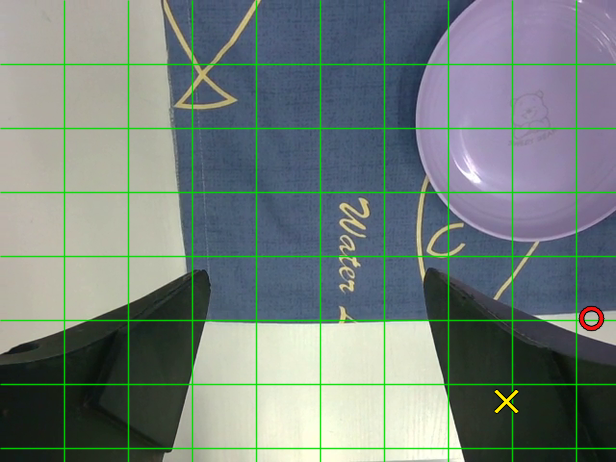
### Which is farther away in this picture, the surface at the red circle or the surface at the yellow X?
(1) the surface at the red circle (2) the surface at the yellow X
1

